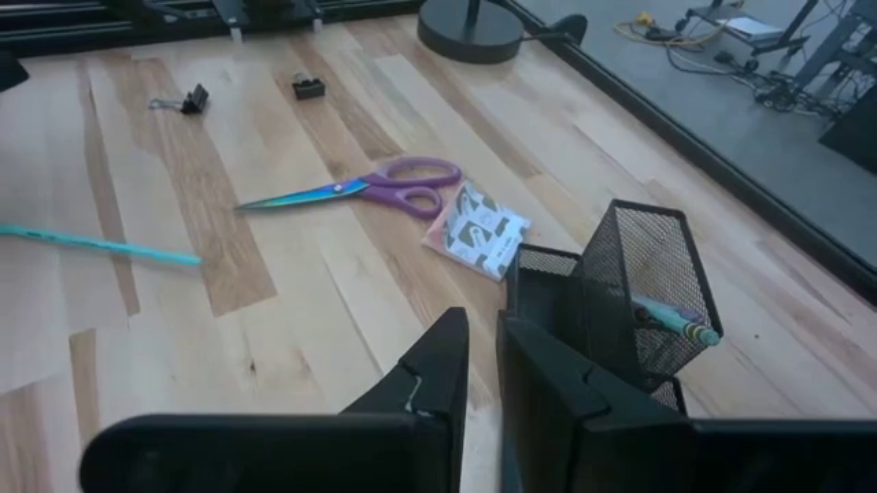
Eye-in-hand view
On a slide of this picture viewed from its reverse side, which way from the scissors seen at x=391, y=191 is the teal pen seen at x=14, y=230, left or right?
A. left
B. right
B

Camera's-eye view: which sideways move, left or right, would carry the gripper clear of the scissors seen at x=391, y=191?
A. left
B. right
B

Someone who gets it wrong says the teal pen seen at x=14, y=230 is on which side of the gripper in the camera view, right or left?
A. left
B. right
B

